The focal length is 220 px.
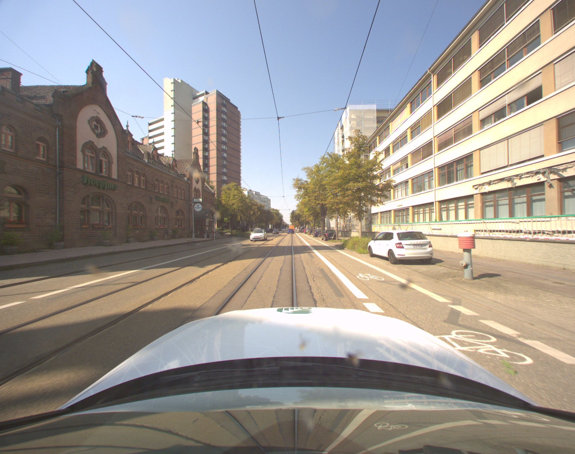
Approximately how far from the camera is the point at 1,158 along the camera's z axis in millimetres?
11064

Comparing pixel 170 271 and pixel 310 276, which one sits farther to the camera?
pixel 170 271

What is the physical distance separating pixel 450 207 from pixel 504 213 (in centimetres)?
633

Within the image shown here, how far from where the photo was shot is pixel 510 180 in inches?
695

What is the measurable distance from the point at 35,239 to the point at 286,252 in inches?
581

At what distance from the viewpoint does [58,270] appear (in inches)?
340

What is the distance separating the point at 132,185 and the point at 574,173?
33665 mm

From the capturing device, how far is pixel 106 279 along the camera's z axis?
6.93m

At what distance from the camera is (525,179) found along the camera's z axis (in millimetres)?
16475

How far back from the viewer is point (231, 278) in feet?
21.7

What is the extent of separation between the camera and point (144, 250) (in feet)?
52.0

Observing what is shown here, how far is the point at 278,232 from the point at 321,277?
56829 mm

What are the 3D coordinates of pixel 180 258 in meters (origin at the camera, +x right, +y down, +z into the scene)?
(-6.12, 1.78, 11.83)

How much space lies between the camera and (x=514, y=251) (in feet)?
28.6

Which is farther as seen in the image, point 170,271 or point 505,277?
point 170,271

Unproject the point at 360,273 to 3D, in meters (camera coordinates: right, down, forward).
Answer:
(2.30, 1.59, 7.16)

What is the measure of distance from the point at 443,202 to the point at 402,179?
988 centimetres

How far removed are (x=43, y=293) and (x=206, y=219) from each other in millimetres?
26827

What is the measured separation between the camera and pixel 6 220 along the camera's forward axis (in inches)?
452

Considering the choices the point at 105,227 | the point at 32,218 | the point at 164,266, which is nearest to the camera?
the point at 164,266

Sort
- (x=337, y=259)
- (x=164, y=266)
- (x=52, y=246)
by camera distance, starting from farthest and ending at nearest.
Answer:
1. (x=52, y=246)
2. (x=337, y=259)
3. (x=164, y=266)

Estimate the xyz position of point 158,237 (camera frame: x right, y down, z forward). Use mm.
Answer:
(-14870, 1287, 23995)
